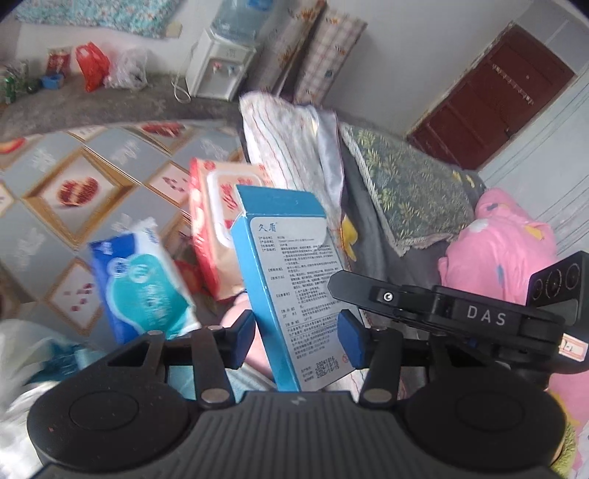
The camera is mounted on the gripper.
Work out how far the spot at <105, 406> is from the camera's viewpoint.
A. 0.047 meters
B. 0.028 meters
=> A. 0.047 meters
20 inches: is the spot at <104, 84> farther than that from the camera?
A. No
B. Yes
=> B. Yes
